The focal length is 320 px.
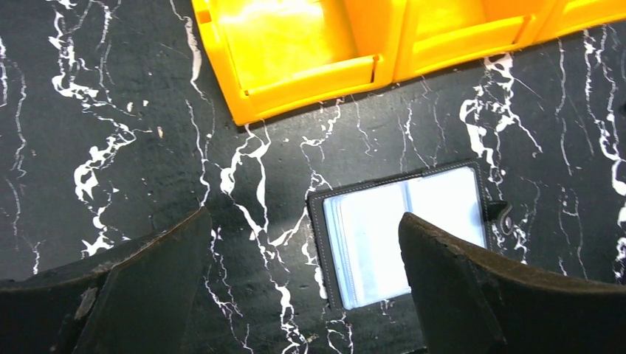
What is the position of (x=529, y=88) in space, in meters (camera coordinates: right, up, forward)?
(0.203, 0.083, 0.288)

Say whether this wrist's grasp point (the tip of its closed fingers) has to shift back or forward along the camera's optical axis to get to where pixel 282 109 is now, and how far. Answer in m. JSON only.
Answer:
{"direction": "forward", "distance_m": 0.077}

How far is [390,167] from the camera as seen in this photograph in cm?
27.4

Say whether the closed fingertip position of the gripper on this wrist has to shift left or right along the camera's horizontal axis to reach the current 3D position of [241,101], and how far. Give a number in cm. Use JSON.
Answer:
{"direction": "left", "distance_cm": 4.1}

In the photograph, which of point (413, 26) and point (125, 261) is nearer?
point (125, 261)

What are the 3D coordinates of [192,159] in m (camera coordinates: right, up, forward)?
(-0.091, 0.016, 0.251)

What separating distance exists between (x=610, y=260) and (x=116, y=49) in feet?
1.585

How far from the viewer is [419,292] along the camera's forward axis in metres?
0.123

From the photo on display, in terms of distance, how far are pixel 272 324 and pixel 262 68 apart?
210 millimetres

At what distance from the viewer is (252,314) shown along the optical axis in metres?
0.266

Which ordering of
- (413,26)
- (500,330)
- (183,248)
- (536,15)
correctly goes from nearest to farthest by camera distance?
(500,330)
(183,248)
(413,26)
(536,15)

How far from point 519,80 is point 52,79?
0.384 m

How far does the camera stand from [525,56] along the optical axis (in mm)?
285

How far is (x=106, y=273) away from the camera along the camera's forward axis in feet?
0.249

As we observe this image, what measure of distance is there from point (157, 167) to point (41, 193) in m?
0.087

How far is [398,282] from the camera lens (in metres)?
0.269

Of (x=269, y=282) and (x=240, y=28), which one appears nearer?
(x=240, y=28)

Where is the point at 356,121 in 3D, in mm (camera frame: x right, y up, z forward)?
(41, 49, 267)

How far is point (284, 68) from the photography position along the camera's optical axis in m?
0.251

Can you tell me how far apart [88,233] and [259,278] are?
137mm

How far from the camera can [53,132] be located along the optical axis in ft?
0.772

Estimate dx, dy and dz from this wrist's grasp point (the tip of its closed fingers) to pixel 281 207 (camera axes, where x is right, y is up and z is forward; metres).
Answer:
(-0.019, -0.005, 0.114)

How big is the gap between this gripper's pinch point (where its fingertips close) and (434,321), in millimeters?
69

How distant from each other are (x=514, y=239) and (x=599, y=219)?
0.309 ft

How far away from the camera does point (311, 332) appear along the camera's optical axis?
0.899 ft

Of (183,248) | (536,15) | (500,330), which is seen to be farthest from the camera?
(536,15)

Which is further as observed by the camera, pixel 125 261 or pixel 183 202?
pixel 183 202
